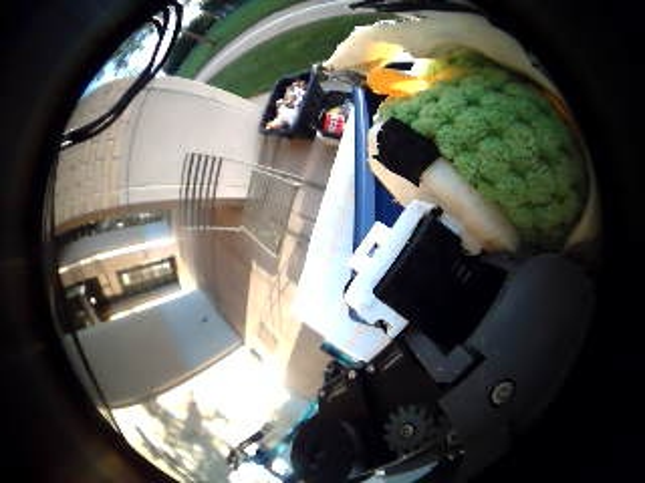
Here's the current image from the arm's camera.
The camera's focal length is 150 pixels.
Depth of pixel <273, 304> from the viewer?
1.71 m

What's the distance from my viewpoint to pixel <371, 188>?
0.20 m

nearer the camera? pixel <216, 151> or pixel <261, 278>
pixel <216, 151>

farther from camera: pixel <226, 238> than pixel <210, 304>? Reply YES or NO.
NO

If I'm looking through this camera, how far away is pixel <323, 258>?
0.33 m

